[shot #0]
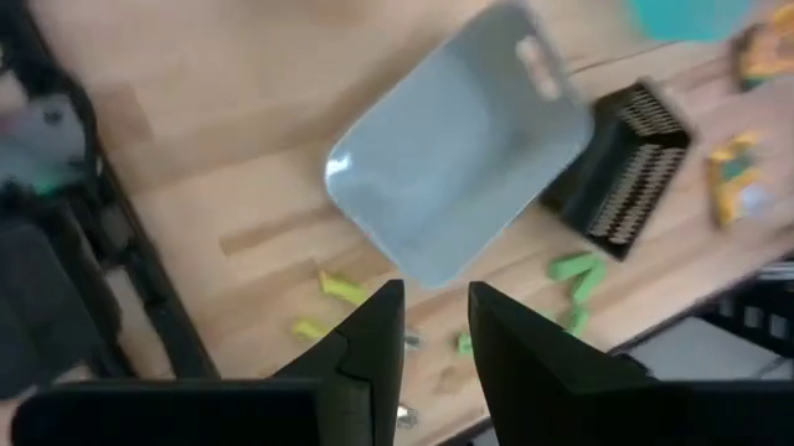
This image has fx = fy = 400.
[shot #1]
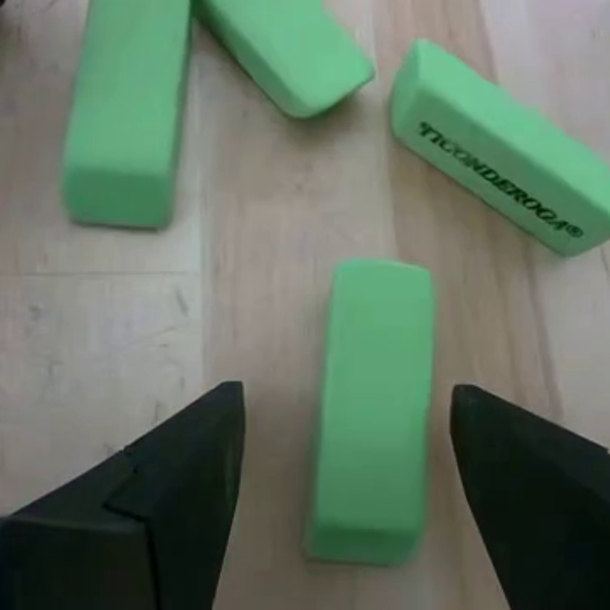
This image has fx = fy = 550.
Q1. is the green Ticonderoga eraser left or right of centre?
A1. Right.

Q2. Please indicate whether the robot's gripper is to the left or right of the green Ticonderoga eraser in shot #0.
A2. Left.

